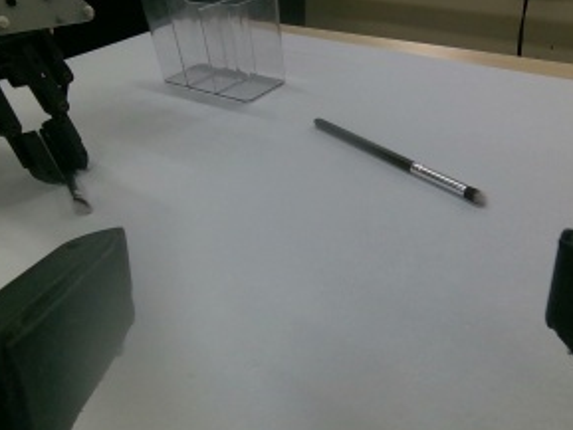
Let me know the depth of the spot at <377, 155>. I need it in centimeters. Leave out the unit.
30.0
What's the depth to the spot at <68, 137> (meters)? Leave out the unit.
0.313
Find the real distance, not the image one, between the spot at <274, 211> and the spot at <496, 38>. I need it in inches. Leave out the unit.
54.7
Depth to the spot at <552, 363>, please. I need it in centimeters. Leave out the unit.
16.7
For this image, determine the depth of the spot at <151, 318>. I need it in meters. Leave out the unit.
0.209
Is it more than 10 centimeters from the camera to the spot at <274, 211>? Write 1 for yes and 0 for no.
1
